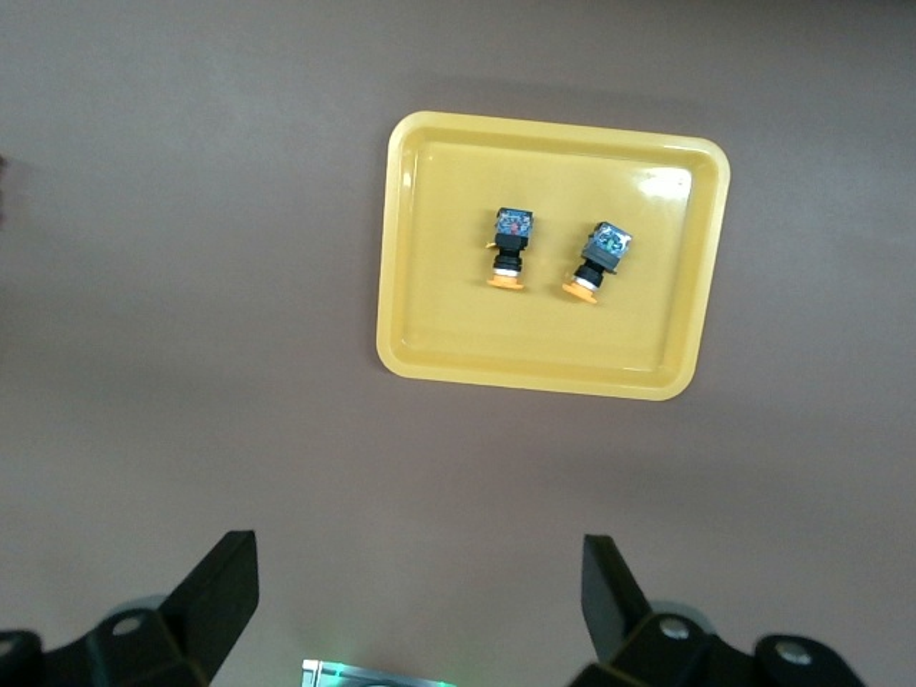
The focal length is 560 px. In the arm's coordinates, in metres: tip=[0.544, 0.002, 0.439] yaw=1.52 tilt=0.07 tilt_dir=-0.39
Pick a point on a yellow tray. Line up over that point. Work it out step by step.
Yellow tray: at (450, 328)
Going straight down, the gripper lands at: (457, 324)
Error right in the picture: about -0.009 m
Error up in the picture: about -0.003 m
Picture right, in the arm's axes = (cos(yaw), sin(yaw)) = (cos(1.52), sin(1.52)) = (0.051, 0.999)
Picture up, in the arm's axes = (-sin(yaw), cos(yaw)) = (-0.999, 0.051)
Move = error right * picture right + error up * picture up = -0.009 * (0.051, 0.999) + (-0.003) * (-0.999, 0.051) = (0.003, -0.009) m
Target = tip + move = (0.544, 0.002) + (0.003, -0.009) = (0.547, -0.007) m
Distance to move = sqrt(0.003^2 + (-0.009)^2) = 0.009 m
Lined up already (within 0.02 m)? 0.009 < 0.02, so yes
